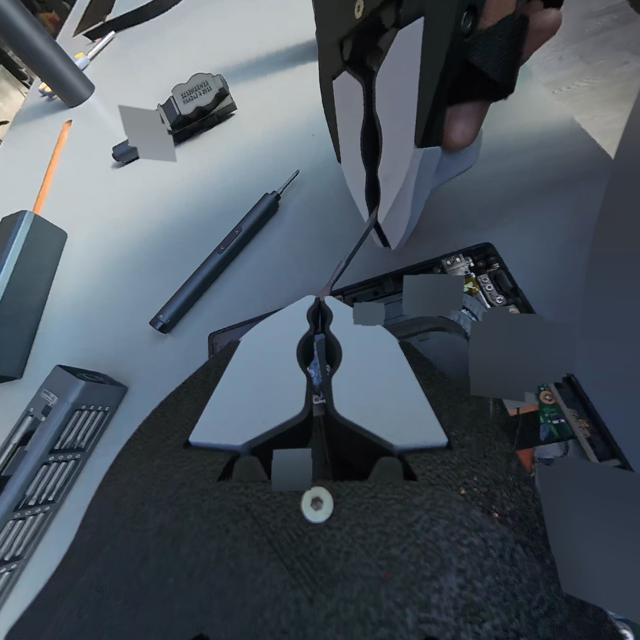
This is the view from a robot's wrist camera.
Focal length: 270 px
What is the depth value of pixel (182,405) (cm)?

About 7.2 centimetres from the camera.

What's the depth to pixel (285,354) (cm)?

That's 8.9 centimetres.

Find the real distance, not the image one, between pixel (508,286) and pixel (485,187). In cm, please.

About 9.1 centimetres, straight-line.

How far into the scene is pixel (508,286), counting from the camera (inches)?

I'd estimate 6.4 inches.

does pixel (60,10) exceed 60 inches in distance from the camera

yep

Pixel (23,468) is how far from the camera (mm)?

The depth is 175 millimetres.

